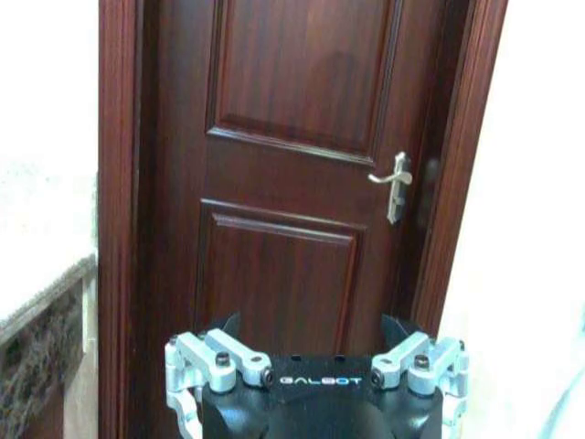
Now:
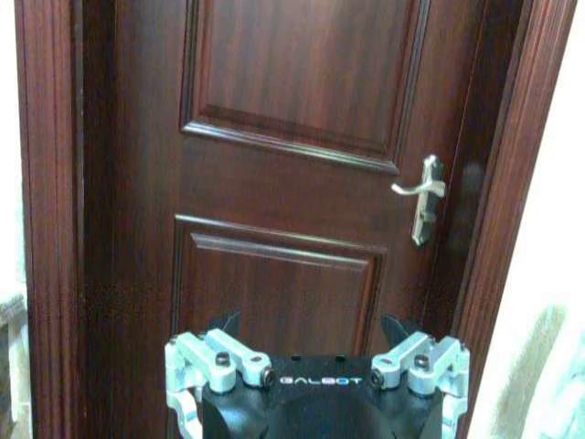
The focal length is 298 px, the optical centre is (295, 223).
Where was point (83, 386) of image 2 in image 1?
[133, 328]
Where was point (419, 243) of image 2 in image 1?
[392, 222]
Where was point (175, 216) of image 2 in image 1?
[201, 200]
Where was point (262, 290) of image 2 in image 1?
[268, 259]
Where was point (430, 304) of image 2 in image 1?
[402, 271]
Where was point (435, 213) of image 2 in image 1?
[405, 197]
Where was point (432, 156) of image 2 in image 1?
[401, 153]
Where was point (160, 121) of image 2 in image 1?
[190, 126]
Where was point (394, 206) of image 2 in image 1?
[372, 192]
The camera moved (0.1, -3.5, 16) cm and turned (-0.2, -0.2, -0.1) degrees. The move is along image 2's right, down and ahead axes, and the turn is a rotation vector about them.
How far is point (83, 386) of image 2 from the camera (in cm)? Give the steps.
Match in image 1: (133, 328)
Lens distortion: small, but non-square pixels can throw off triangulation
Depth ≈ 50.2 cm
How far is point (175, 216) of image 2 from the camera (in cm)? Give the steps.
Match in image 1: (201, 200)
Lens distortion: small
With the camera's turn undone = (201, 200) rotated by (0.2, 0.2, 0.1) degrees = (202, 199)
Shift in x = 202 - 175 = 27 px
Pixels from centre = 202 - 295 = -93 px
Depth = (focal length * move right - pixels from centre * move ahead) / shift = (298 * 0.1 - (-93) * 16) / 27 = (29.8 - (-1488)) / 27 = 1517.8 / 27 = 56.2 cm
